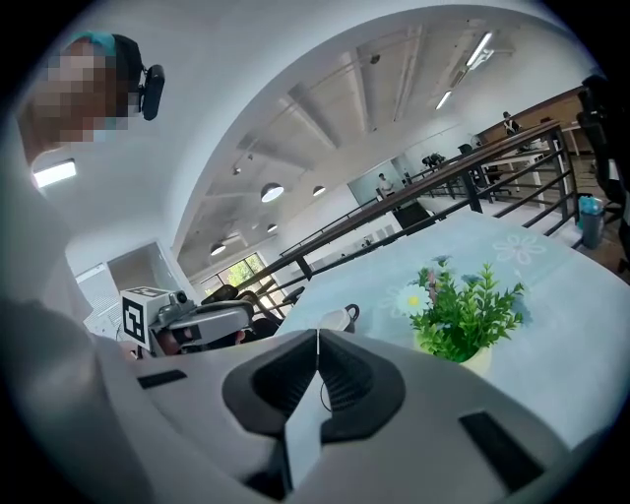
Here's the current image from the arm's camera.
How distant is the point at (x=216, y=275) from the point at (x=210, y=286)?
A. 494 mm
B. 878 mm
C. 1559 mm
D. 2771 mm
A
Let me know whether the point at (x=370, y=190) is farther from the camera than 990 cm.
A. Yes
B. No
B
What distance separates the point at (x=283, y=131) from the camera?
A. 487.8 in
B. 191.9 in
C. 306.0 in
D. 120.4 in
D
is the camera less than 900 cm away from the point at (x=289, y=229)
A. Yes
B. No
A
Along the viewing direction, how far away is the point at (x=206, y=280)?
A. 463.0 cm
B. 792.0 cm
A
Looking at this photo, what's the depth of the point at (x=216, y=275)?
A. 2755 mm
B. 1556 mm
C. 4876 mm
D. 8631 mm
C
